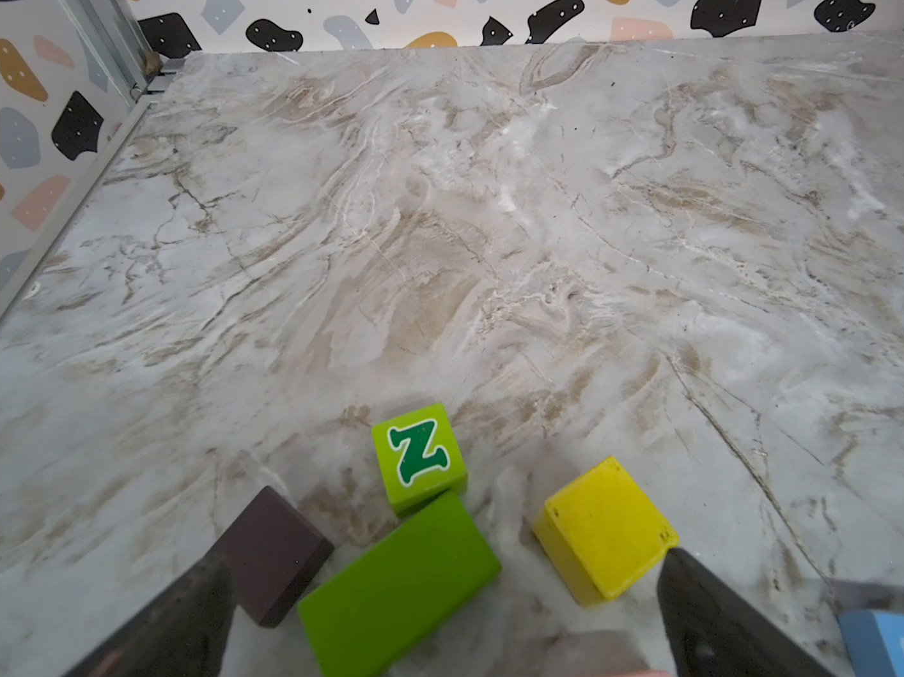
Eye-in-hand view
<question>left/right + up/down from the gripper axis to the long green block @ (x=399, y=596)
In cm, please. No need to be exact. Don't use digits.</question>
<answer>left one centimetre / down four centimetres</answer>
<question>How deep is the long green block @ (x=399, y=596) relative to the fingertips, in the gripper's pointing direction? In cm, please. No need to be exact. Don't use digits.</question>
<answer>two centimetres</answer>
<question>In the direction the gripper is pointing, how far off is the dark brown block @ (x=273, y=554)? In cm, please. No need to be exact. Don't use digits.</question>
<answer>three centimetres</answer>
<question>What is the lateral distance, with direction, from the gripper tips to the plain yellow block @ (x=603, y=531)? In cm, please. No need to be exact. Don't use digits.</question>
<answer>right five centimetres</answer>
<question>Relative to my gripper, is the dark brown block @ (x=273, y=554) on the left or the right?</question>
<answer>left</answer>
